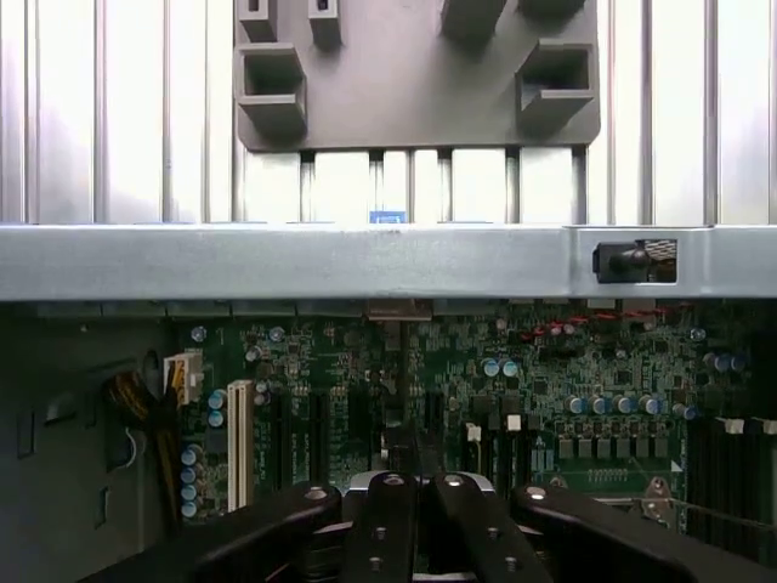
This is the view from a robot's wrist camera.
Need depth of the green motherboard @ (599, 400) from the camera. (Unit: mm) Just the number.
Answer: 252
